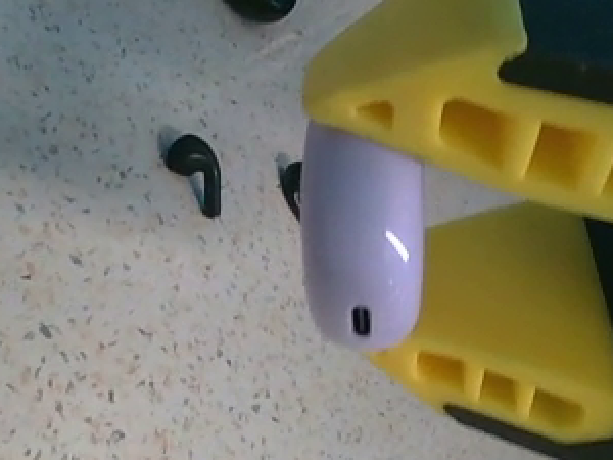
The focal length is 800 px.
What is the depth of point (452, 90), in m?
0.111
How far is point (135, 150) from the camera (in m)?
0.280
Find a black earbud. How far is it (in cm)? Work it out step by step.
Position in the image: (191, 156)
Edge pixels: (176, 142), (219, 196)
Apparent size = sqrt((219 - 176)^2 + (196 - 142)^2) = 69 px
Physical size ≈ 2.6 cm
Depth = focal length * physical size / apparent size = 800 * 2.6 / 69 = 30.1 cm
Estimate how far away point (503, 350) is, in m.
0.154
